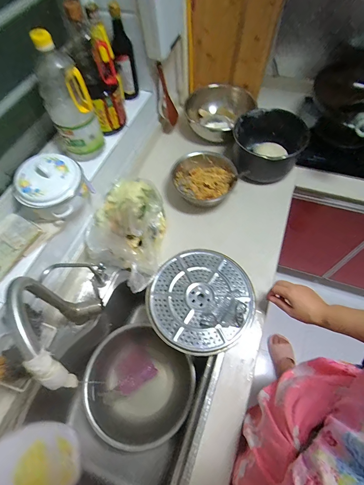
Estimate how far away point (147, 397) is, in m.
0.734
